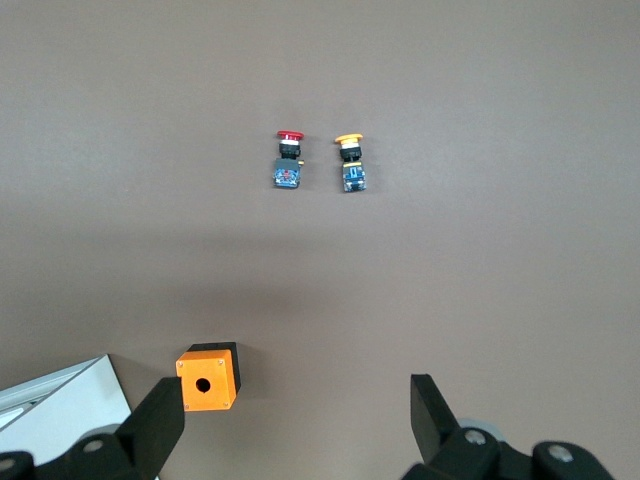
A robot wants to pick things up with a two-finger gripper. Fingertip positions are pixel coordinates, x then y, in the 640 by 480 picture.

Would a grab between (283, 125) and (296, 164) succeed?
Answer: No

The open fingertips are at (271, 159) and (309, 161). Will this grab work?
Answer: Yes

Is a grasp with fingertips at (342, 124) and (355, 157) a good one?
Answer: No

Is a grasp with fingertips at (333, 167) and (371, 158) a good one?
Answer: Yes

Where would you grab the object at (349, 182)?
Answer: [[336, 166], [368, 161]]

